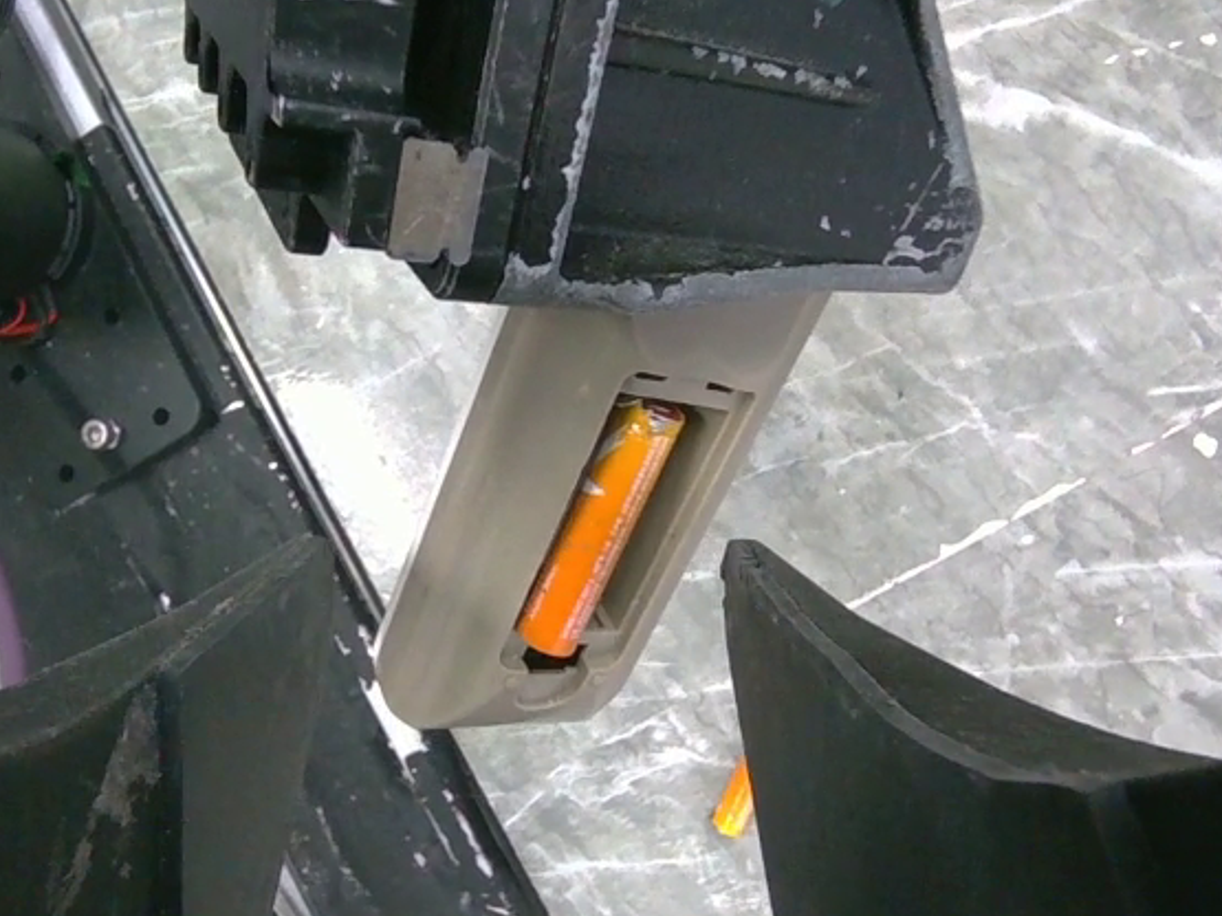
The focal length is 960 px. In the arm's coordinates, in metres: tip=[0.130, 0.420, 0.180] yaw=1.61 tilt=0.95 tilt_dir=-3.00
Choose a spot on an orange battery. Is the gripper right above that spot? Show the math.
Orange battery: pixel (648, 421)
Going straight down, the gripper lands at: (522, 553)
Error right in the picture ≈ 0.021 m
Error up in the picture ≈ 0.020 m
Picture right, in the arm's axes = (cos(yaw), sin(yaw)) = (cos(1.61), sin(1.61)) = (-0.039, 0.999)
Picture up, in the arm's axes = (-sin(yaw), cos(yaw)) = (-0.999, -0.039)
Move = error right · picture right + error up · picture up = 0.021 · (-0.039, 0.999) + 0.020 · (-0.999, -0.039) = (-0.021, 0.020) m
Target = tip + move = (0.130, 0.420) + (-0.021, 0.020) = (0.109, 0.440) m
Length of the move = √((-0.021)² + 0.020²) = 0.029 m
Lined up (within 0.02 m)? 0.029 ≥ 0.02, so no
